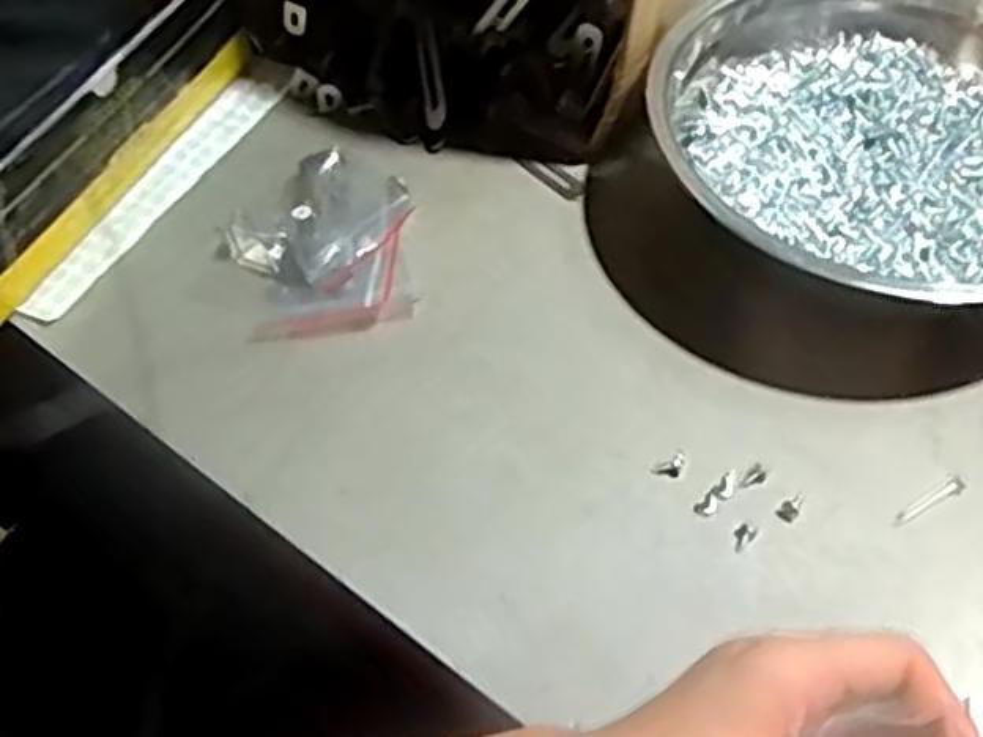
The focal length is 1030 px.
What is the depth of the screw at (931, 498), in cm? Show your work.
Endpoints: (895, 525), (962, 479)
Actual span: about 3.6 cm
Span in the image = sqrt((962 - 895)^2 + (525 - 479)^2) = 81 px
Distance = focal length * actual span / span in the image = 1030 * 3.6 / 81 = 45.8 cm
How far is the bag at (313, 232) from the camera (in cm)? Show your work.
Endpoints: (319, 150), (319, 336)
Actual span: about 9.9 cm
Span in the image = 336 - 150 = 186 px
Distance = focal length * actual span / span in the image = 1030 * 9.9 / 186 = 54.8 cm
